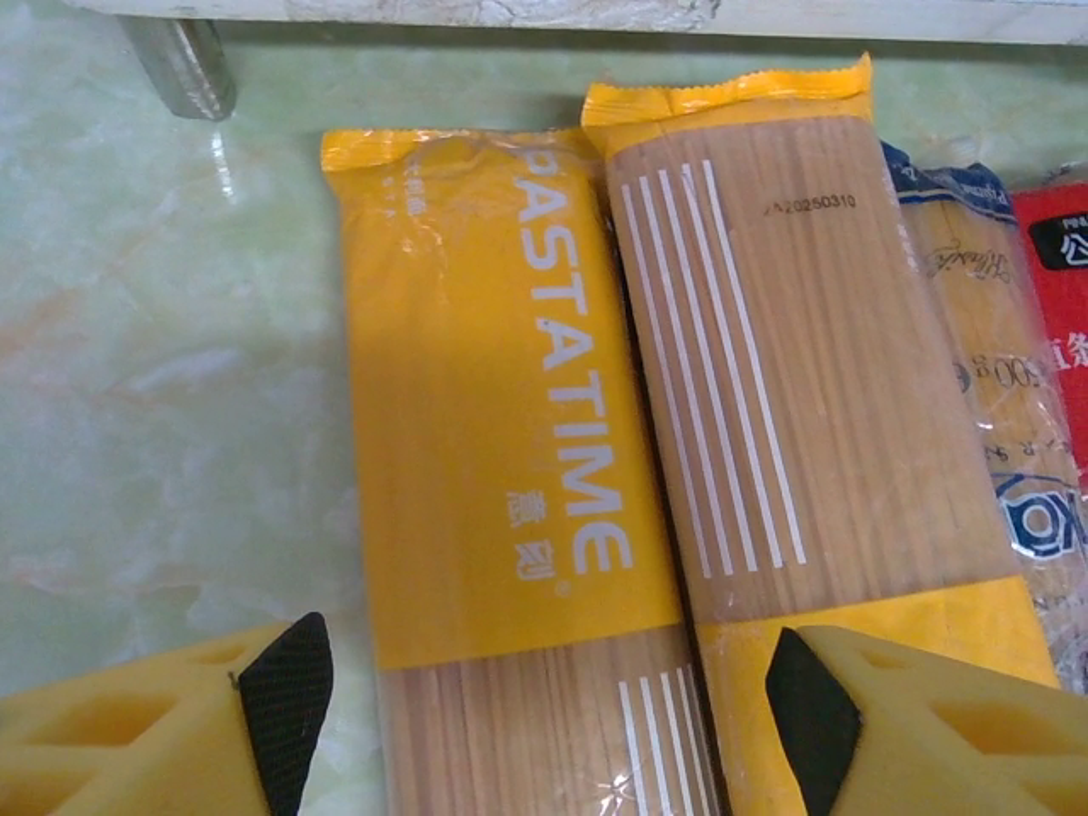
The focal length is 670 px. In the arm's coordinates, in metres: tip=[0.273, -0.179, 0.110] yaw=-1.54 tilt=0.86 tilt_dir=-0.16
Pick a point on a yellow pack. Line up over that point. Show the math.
Yellow pack: at (515, 536)
Spot straight below the gripper: (490, 622)
Gap right in the picture ≈ 0.006 m
Gap up in the picture ≈ 0.021 m
Picture right, in the arm's axes = (cos(yaw), sin(yaw)) = (cos(-1.54), sin(-1.54)) = (0.031, -1.000)
Picture up, in the arm's axes = (-sin(yaw), cos(yaw)) = (1.000, 0.031)
Move = gap right · picture right + gap up · picture up = 0.006 · (0.031, -1.000) + 0.021 · (1.000, 0.031) = (0.021, -0.005) m
Goal = tip + move = (0.273, -0.179) + (0.021, -0.005) = (0.294, -0.184) m
Distance to move = √(0.021² + (-0.005)²) = 0.022 m
Lined up to begin with (within 0.02 m)? 0.022 ≥ 0.02, so no
